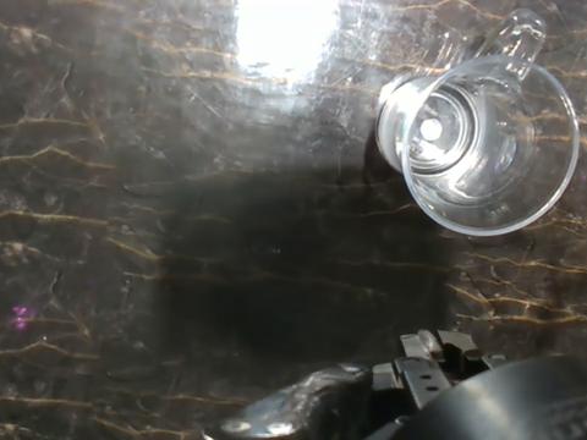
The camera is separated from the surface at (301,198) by 410 millimetres.
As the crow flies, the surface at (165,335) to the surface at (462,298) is 233 millimetres.
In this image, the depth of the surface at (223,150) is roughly 400 millimetres.
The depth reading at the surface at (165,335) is 433 millimetres.
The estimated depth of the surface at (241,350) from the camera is 437 millimetres.
